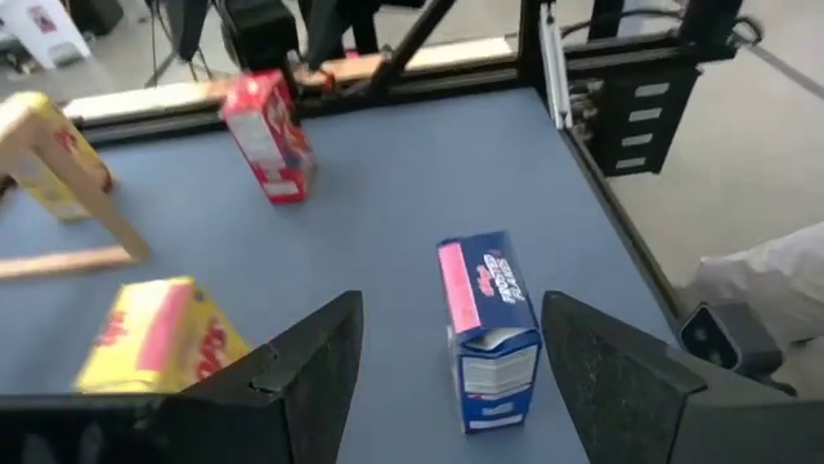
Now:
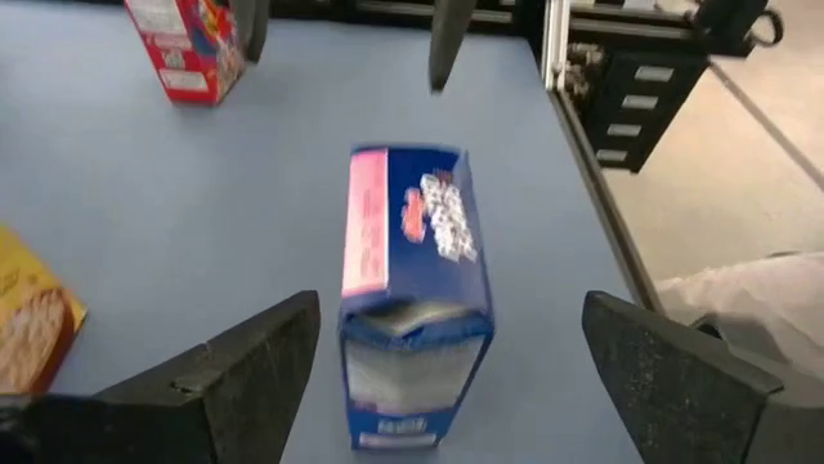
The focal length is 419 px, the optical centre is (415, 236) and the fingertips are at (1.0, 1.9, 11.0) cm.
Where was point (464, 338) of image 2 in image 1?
[525, 347]
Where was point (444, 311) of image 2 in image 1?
[513, 333]
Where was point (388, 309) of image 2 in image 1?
[482, 336]
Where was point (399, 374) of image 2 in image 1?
[494, 374]
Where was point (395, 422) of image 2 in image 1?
[493, 408]
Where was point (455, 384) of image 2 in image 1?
[526, 377]
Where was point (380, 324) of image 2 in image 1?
[480, 345]
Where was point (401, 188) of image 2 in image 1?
[473, 266]
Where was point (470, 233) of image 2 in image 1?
[519, 287]
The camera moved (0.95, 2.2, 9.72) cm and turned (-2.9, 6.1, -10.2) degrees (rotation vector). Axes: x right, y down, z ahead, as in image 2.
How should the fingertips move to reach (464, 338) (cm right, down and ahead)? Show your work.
Match in image 1: (525, 347)
Lens distortion: small
Without the rotation = (525, 347) rotated by (2.9, -6.1, 10.2) degrees = (459, 336)
Parallax in x = 459 - 464 = -5 px, too small to triangulate
Depth ≈ 10.6 cm
Right of the camera = (x - centre x) × depth / focal length = (464 - 415) × 10.6 / 419 = 1.2 cm
Down from the camera = (y - centre y) × depth / focal length = (338 - 236) × 10.6 / 419 = 2.6 cm
From the fingertips = (right, down, depth) - fingertips = (1.2, 2.6, 10.6) - (1.0, 1.9, 11.0) = (0.2, 0.7, -0.4) cm
Would closing now pinch that exact spot? yes
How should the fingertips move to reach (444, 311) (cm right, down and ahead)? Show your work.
Match in image 1: (513, 333)
Lens distortion: small
Without the rotation = (513, 333) rotated by (2.9, -6.1, 10.2) degrees = (450, 321)
Parallax in y = 321 - 311 = 10 px
Pixels from centre = 321 - 236 = 85 px
Depth = (focal length × move down - pixels from centre × move ahead) / parallax = (419 × 2.2 - 85 × 9.72) / 10 = (921.8 - 826.2) / 10 = 95.6 / 10 = 9.6 cm
Right of the camera = (x - centre x) × depth / focal length = (444 - 415) × 9.6 / 419 = 0.7 cm
Down from the camera = (y - centre y) × depth / focal length = (311 - 236) × 9.6 / 419 = 1.7 cm
From the fingertips = (right, down, depth) - fingertips = (0.7, 1.7, 9.6) - (1.0, 1.9, 11.0) = (-0.3, -0.2, -1.4) cm
Would closing now pinch that exact spot? yes
